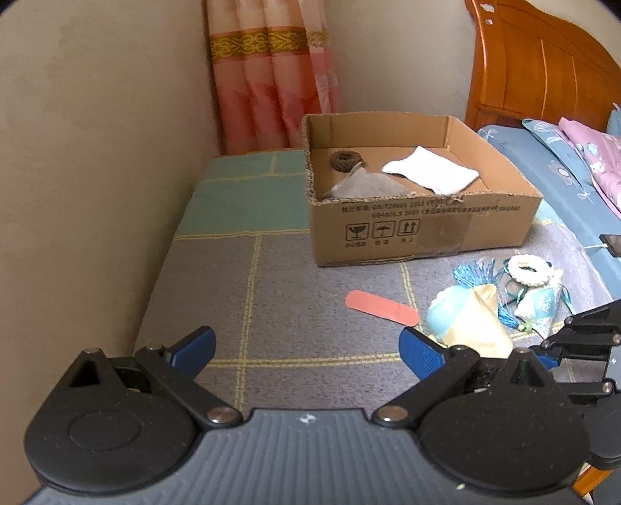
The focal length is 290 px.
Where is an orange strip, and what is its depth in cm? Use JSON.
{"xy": [382, 306], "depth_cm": 24.5}
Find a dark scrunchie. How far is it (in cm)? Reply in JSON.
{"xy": [344, 159], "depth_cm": 37.9}
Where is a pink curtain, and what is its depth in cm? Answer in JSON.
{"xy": [271, 78], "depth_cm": 58.5}
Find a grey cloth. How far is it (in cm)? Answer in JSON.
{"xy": [365, 184], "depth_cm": 30.9}
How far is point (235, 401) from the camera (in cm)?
19.5
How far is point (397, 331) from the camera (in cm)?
22.9
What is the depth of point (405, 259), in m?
0.279
